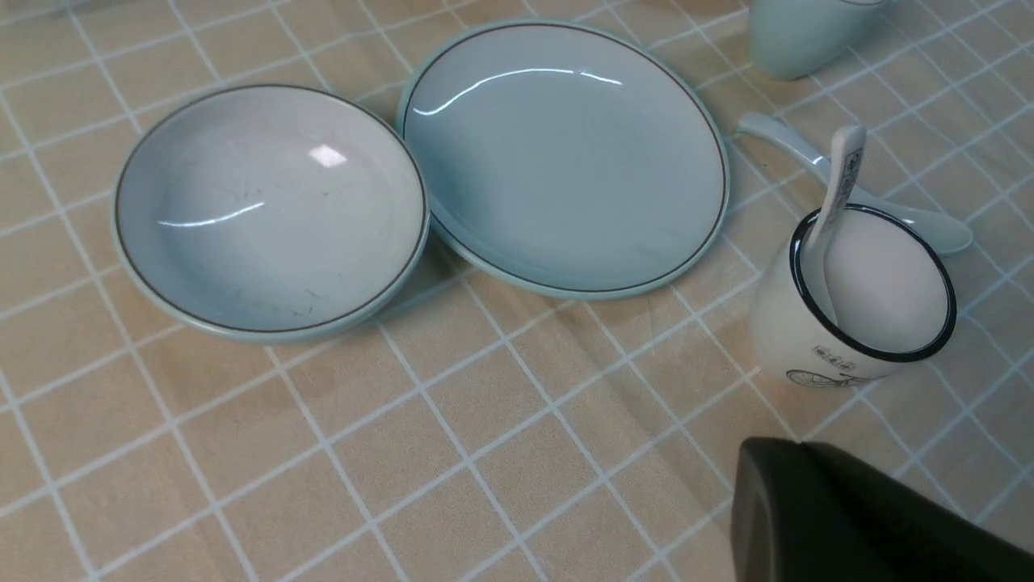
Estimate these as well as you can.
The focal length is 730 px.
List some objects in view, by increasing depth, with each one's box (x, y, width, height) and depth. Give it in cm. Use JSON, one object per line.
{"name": "ceramic spoon", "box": [801, 125, 65, 199], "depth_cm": 29.1}
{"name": "white enamel mug", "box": [749, 204, 208, 183], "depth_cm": 33.9}
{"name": "light blue bowl", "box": [112, 85, 318, 259], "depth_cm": 35.4}
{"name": "light blue plate", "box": [396, 20, 333, 280], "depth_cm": 39.9}
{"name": "light green cup", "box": [749, 0, 141, 80], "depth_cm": 43.8}
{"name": "ceramic spoon", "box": [736, 112, 237, 143], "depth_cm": 44.0}

